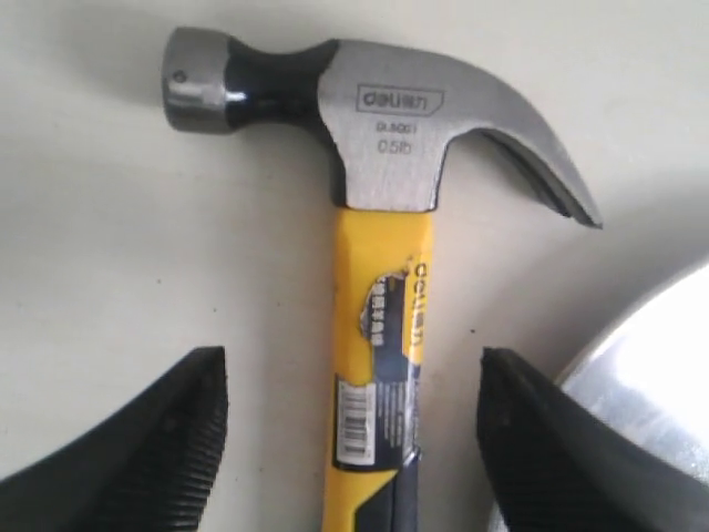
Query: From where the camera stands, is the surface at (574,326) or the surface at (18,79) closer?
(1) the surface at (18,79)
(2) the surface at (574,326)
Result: (1) the surface at (18,79)
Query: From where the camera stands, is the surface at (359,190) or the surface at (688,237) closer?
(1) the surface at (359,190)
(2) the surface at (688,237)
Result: (1) the surface at (359,190)
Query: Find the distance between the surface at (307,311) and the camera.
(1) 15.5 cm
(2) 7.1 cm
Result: (1) 15.5 cm
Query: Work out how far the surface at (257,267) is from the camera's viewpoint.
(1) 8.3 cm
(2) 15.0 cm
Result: (2) 15.0 cm
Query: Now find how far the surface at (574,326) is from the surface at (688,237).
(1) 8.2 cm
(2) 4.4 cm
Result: (2) 4.4 cm
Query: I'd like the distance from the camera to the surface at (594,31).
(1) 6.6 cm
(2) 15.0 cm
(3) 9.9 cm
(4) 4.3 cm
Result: (2) 15.0 cm
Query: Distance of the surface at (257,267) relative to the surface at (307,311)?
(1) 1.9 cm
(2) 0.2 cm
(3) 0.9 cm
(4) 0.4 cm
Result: (1) 1.9 cm
